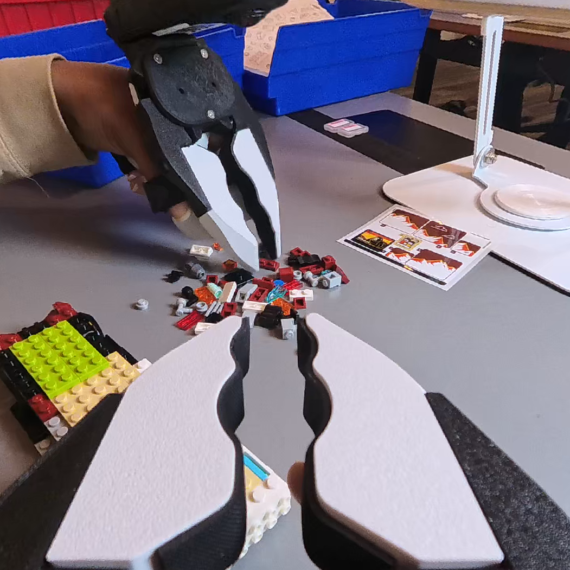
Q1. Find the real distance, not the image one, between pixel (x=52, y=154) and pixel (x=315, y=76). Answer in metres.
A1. roughly 0.405 metres

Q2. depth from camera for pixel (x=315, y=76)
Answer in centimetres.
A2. roughly 63.9 centimetres

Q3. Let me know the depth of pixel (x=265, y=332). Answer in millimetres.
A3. roughly 272 millimetres

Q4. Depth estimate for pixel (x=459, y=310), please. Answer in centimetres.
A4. roughly 28.9 centimetres

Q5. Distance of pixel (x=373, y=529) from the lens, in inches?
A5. roughly 2.5 inches

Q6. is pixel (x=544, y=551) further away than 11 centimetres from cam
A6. no

